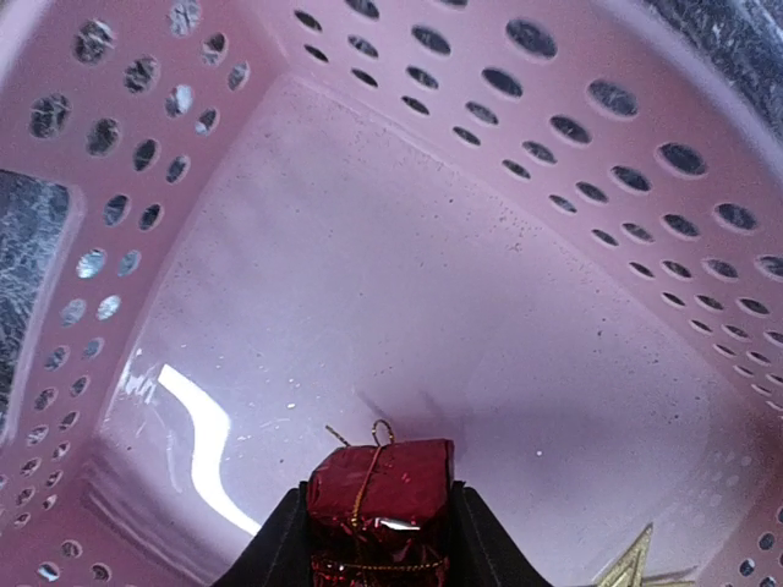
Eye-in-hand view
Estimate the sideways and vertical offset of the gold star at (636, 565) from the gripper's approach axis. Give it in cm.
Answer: 10.9 cm to the right / 7.3 cm down
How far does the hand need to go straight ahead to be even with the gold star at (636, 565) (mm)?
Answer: 5 mm
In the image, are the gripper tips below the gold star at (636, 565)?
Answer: no
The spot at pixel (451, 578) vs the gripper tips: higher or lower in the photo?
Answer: lower
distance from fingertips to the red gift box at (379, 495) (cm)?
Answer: 1.3 cm
